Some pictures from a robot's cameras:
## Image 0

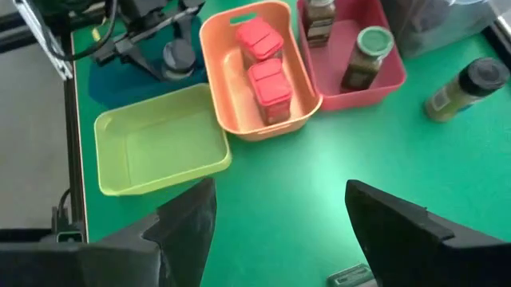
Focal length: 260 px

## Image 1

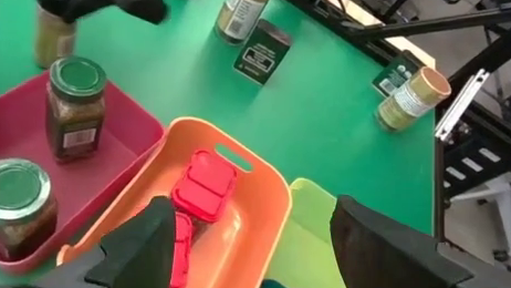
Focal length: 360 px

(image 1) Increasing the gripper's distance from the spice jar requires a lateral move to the right.
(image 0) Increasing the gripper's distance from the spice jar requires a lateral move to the left.
